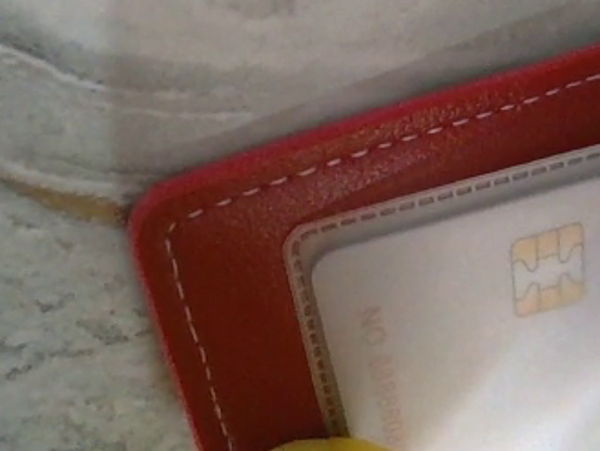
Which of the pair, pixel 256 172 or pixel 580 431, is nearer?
pixel 256 172

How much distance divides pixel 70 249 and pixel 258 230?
1.8cm

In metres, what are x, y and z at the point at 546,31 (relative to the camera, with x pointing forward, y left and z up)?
(0.083, -0.029, 0.023)

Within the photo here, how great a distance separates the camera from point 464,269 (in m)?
0.08

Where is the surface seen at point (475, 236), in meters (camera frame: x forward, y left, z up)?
(0.081, -0.020, -0.001)

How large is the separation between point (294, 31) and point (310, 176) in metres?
0.01

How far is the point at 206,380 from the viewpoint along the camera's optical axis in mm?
80

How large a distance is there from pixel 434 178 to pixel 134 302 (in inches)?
1.38

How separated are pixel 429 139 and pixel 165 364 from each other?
3.8cm

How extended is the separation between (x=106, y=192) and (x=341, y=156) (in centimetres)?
2.4

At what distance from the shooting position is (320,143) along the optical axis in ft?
0.24

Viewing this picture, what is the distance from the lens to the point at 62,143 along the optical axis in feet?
0.21

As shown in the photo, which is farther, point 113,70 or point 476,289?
point 476,289

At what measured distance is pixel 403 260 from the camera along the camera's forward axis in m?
0.08

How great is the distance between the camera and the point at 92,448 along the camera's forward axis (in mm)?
79

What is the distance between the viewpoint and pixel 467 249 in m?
0.08

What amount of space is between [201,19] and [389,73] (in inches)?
0.86

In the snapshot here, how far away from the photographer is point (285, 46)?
6.8 cm

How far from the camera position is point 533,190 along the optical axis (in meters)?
0.08

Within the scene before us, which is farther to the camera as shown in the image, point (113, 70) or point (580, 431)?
point (580, 431)

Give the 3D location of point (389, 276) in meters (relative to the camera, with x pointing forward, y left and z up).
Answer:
(0.080, -0.010, -0.006)
